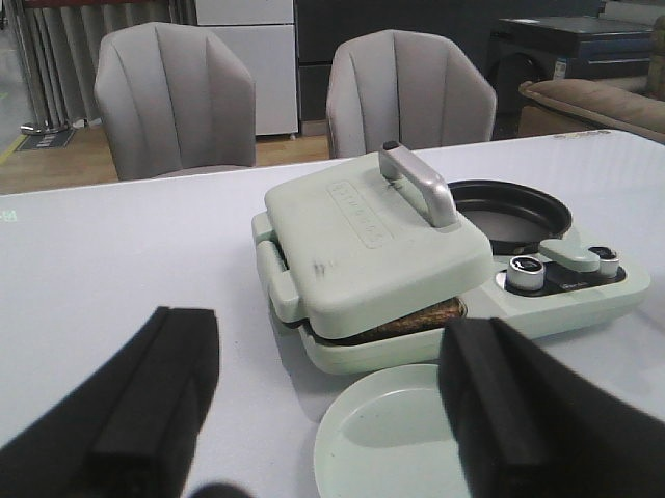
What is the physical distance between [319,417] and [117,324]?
252 millimetres

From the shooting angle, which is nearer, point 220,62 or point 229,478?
point 229,478

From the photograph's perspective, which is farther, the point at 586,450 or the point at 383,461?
the point at 383,461

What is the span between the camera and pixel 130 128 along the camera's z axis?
157.2cm

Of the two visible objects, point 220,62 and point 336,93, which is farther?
point 220,62

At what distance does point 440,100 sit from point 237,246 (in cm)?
96.7

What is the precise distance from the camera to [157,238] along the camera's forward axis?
70.8cm

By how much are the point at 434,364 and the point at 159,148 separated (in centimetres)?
145.9

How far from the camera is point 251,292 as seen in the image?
0.59m

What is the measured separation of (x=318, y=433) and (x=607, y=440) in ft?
1.14

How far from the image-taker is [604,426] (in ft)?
0.23

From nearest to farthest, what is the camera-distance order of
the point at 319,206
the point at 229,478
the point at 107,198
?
1. the point at 229,478
2. the point at 319,206
3. the point at 107,198

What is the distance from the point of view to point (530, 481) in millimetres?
75

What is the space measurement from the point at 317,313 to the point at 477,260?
137 millimetres

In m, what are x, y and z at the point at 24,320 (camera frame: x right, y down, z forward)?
(-0.330, 0.101, 0.549)

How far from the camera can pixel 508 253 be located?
0.53 m

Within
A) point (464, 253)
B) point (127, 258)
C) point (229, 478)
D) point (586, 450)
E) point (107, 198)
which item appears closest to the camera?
point (586, 450)

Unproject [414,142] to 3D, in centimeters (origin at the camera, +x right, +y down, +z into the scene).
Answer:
(23.7, -24.5, 149.8)

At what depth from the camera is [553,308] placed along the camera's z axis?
1.509ft

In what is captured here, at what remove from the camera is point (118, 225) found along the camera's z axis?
29.28 inches

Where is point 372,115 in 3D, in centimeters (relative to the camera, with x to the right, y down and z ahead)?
(11.1, -31.4, 144.7)

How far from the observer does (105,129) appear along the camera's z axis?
1.53 m

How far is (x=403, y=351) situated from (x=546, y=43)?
204.4cm
